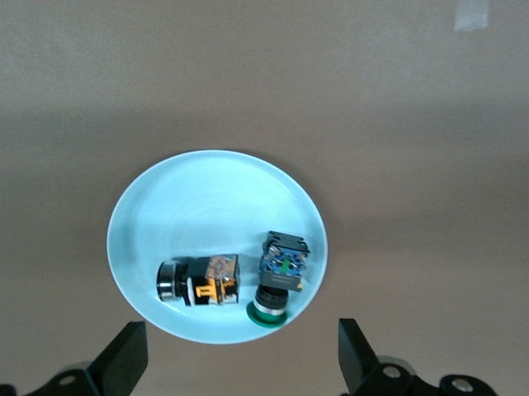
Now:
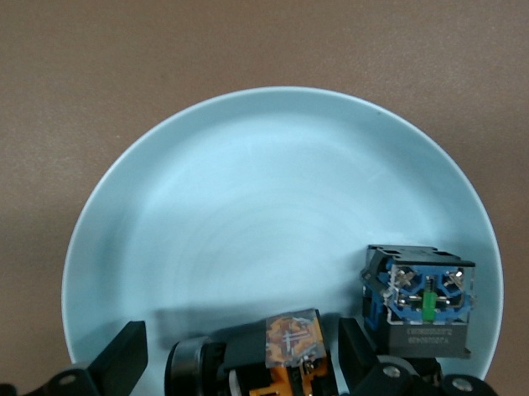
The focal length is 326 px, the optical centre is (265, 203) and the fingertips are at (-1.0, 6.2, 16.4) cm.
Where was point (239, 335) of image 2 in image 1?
[195, 262]
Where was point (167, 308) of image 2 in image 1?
[159, 245]
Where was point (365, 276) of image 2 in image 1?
[263, 246]
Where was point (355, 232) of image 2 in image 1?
[264, 223]
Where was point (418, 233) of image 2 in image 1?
[296, 229]
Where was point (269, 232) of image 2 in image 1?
[219, 214]
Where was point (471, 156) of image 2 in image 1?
[327, 195]
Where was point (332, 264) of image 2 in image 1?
[248, 237]
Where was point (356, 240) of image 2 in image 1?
[264, 227]
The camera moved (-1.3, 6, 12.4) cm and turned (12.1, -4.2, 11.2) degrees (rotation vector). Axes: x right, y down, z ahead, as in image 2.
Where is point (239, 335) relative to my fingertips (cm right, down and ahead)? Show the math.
In image 1: (195, 262)
Lens distortion: small, but there's too little parallax to triangulate reliably
Depth ≈ 14.3 cm
Right of the camera = (x − centre x) × depth ÷ focal length = (239 − 265) × 14.3 ÷ 326 = -1.1 cm
Down from the camera = (y − centre y) × depth ÷ focal length = (335 − 203) × 14.3 ÷ 326 = 5.8 cm
Offset = (right, down, depth) − fingertips = (-1.1, 5.8, 14.3) − (-1.0, 6.2, 16.4) = (-0.1, -0.4, -2.1) cm
If I closed now, would that point be between the fingertips? yes
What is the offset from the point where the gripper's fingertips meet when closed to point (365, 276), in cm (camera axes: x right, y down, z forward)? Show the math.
In image 1: (263, 246)
Lens distortion: small
Without the rotation = (263, 246) rotated by (-12.1, 4.2, -11.2) degrees = (303, 316)
Disparity in x = 303 − 365 = -62 px
Pixels from centre = 303 − 265 = 38 px
Depth = (focal length × move right − pixels from centre × move ahead) ÷ disparity = (326 × (-1.3) − 38 × 12.4) ÷ (-62) = (-423.8 − 471.2) ÷ (-62) = -895 ÷ (-62) = 14.4 cm
Right of the camera = (x − centre x) × depth ÷ focal length = (365 − 265) × 14.4 ÷ 326 = 4.4 cm
Down from the camera = (y − centre y) × depth ÷ focal length = (276 − 203) × 14.4 ÷ 326 = 3.2 cm
Offset = (right, down, depth) − fingertips = (4.4, 3.2, 14.4) − (-1.0, 6.2, 16.4) = (5.4, -3.0, -2.0) cm
If I closed now, would that point be between the fingertips? no
